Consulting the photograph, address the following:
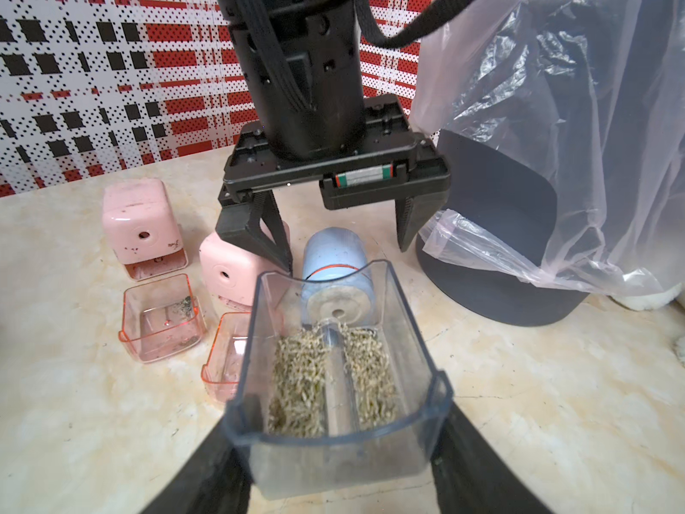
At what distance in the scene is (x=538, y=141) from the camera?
17.1cm

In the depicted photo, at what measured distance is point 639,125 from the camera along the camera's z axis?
15.0 cm

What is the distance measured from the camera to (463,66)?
17.0cm

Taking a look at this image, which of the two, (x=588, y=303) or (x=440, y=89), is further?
(x=588, y=303)

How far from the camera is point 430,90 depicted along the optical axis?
19.9 cm

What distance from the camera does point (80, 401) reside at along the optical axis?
0.690ft

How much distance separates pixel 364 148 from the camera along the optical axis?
15.4 centimetres

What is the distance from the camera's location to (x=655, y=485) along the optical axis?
21.0 centimetres

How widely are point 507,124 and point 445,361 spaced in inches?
7.46

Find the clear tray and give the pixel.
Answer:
(335, 379)

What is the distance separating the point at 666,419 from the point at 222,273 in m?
0.393

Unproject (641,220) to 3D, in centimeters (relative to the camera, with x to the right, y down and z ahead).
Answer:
(18.1, -2.0, 17.5)

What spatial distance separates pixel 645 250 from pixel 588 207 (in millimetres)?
48

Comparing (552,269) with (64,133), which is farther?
(64,133)

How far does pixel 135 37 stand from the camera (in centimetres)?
42.4

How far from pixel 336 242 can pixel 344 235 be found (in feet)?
0.042

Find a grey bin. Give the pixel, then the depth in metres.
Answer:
(504,222), 0.225 metres

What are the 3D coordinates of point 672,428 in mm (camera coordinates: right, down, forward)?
(273, 132, 242)

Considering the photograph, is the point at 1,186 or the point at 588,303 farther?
the point at 1,186
